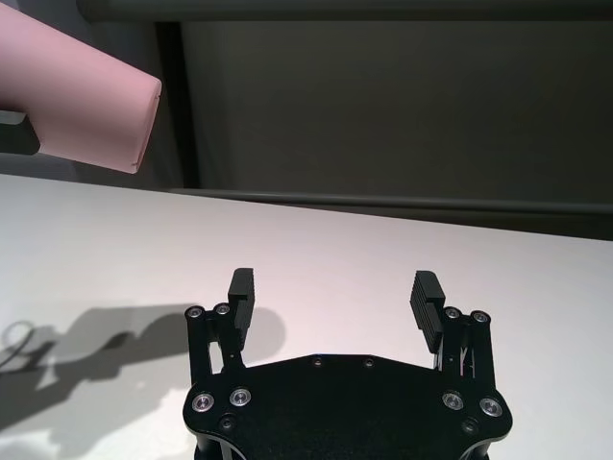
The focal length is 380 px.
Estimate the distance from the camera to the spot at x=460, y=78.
0.797 m.

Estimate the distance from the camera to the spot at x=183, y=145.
0.988 m.

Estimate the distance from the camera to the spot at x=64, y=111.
0.173 m.

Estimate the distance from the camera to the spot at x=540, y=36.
0.741 m.

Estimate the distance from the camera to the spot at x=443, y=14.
0.571 m.

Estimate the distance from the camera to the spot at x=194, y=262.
0.378 m.

